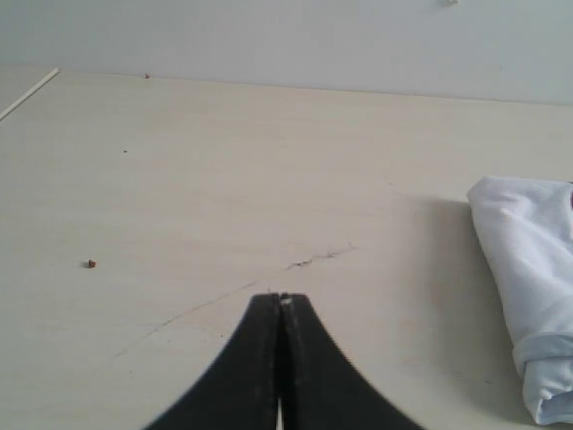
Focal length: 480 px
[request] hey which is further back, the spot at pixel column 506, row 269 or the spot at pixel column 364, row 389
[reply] the spot at pixel column 506, row 269
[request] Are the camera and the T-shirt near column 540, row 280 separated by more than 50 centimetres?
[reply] nope
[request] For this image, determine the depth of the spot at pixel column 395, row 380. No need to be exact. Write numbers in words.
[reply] thirty-one centimetres
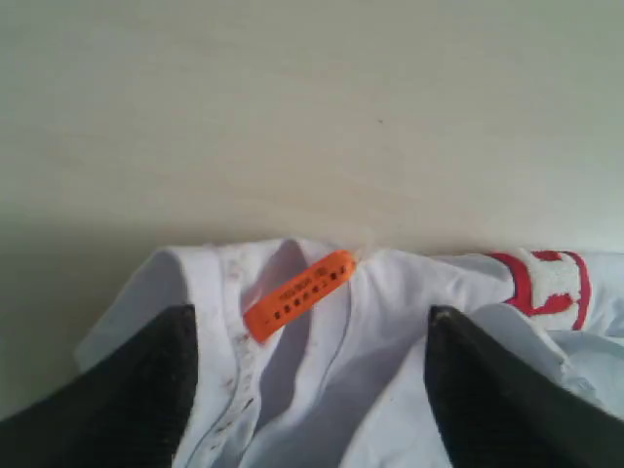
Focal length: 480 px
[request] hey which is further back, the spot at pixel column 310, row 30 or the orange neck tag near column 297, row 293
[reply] the spot at pixel column 310, row 30
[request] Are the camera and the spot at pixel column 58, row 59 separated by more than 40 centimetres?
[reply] nope
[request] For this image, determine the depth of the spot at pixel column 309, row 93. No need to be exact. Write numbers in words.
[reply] twenty-six centimetres
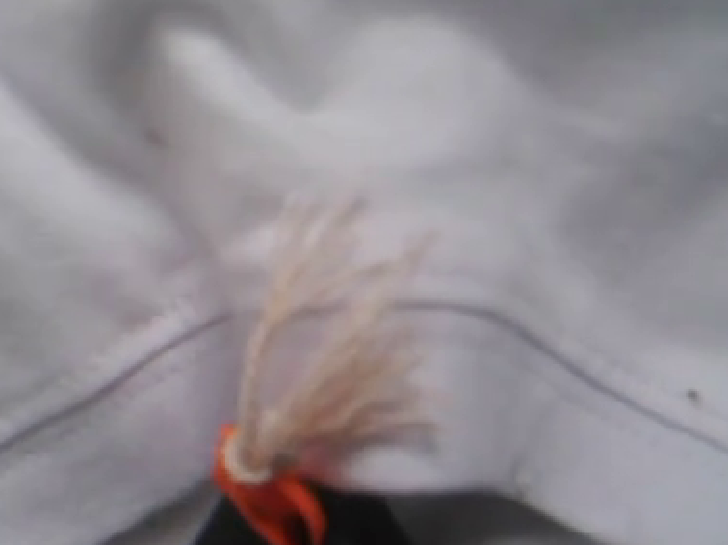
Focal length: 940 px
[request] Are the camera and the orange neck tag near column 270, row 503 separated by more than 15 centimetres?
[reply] nope
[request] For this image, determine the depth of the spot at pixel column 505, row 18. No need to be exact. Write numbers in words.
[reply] twelve centimetres
